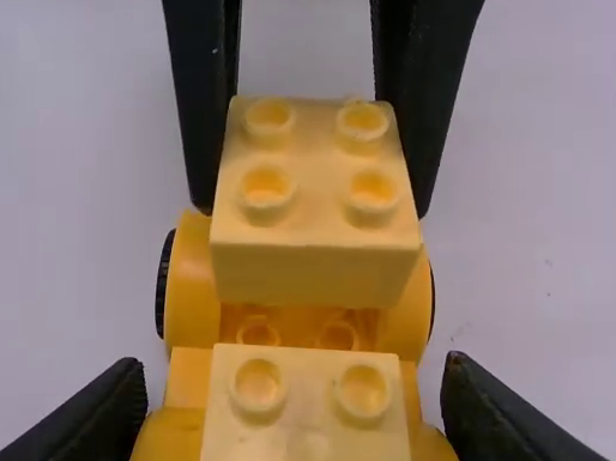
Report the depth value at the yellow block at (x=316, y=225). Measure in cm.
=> 7.3 centimeters.
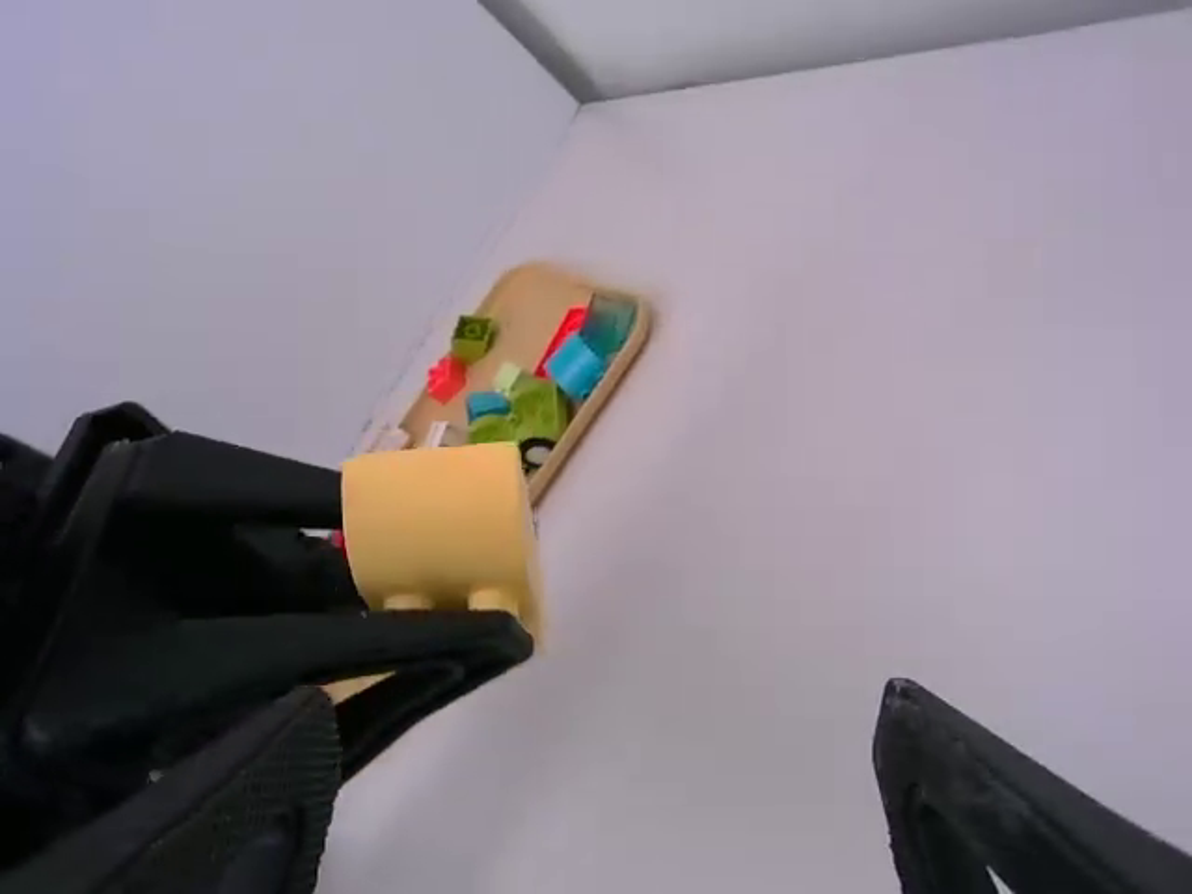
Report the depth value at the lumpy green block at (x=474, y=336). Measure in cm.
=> 65.6 centimeters.
